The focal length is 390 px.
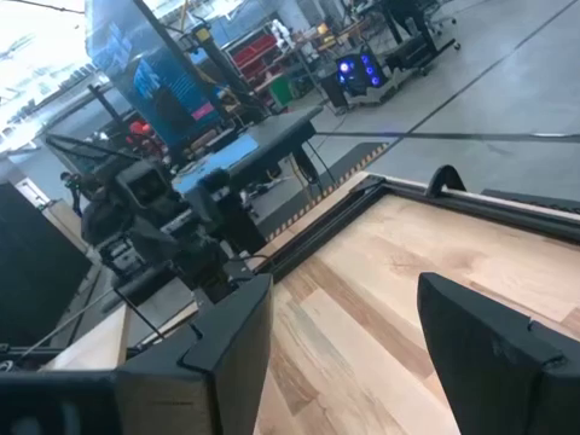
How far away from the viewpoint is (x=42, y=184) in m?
4.81

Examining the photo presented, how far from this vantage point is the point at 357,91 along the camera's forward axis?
500.5 centimetres

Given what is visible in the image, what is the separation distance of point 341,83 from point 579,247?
16.701ft

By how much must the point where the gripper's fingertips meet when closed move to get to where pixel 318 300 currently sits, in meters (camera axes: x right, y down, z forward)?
(0.030, 0.111, 0.505)

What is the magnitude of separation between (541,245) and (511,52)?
157.38 inches

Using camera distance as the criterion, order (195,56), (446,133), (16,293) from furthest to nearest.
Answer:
(16,293), (446,133), (195,56)

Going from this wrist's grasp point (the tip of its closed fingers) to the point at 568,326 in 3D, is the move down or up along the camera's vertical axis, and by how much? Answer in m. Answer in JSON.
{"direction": "down", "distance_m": 0.082}

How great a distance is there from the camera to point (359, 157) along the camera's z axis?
363.6cm

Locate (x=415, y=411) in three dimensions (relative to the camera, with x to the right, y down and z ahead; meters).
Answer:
(0.121, 0.188, 0.370)

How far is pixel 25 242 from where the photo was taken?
13.503 ft

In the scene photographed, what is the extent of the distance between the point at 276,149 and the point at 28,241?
13.440ft

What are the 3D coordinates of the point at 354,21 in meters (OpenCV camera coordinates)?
(0.793, -2.399, 4.741)

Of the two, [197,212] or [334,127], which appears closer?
[197,212]

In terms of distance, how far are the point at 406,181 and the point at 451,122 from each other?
2.74 metres

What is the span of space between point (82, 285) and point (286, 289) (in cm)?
462.8

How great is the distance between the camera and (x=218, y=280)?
71.2 cm

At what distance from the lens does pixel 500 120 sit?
8.827 feet

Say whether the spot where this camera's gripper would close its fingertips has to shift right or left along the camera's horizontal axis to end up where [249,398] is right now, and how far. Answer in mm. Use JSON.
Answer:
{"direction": "left", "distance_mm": 24}

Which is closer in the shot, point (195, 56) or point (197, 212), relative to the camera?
point (197, 212)

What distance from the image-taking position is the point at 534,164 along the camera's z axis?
81.58 inches

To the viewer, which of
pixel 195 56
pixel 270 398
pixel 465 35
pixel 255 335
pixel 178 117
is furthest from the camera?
pixel 465 35

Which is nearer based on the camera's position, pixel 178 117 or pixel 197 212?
pixel 197 212

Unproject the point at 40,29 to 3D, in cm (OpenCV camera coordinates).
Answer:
(-276.5, -208.5, 444.2)

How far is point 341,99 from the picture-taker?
5.30 meters

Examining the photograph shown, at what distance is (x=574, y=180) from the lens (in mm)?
1796

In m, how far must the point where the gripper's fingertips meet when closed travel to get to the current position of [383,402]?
0.35

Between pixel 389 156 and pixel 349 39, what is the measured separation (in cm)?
234.7
